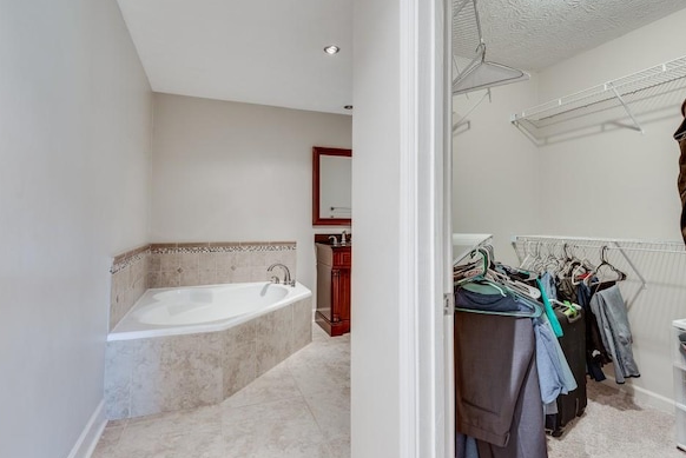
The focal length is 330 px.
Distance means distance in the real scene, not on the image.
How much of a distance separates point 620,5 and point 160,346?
135 inches

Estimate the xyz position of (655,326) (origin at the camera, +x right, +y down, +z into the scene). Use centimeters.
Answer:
(200, 62, 214)

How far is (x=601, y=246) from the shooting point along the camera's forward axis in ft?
7.50

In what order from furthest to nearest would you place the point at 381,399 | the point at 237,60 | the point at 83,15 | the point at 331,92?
the point at 331,92 → the point at 237,60 → the point at 83,15 → the point at 381,399

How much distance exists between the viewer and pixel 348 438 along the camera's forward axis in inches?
71.0

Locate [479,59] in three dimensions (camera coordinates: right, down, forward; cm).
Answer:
(67, -83, 162)

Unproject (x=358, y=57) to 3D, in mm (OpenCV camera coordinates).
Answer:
(61, -663, 1265)

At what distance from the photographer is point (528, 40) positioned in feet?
7.57

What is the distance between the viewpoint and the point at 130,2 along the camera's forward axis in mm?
1953

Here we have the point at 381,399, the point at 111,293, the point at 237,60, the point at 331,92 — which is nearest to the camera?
the point at 381,399

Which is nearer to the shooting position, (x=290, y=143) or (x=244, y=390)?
(x=244, y=390)

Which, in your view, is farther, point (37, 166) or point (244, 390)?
point (244, 390)

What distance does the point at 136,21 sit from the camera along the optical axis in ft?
6.99

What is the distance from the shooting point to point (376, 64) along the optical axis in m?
1.10

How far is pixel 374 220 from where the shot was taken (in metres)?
1.13

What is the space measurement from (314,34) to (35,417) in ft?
8.04

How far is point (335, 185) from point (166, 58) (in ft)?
6.78

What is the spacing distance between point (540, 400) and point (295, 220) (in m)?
3.04

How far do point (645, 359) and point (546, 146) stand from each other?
5.41 feet

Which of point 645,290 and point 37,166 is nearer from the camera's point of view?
point 37,166

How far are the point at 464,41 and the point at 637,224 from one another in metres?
1.65

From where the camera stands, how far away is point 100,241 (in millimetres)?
1800

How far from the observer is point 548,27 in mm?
2161
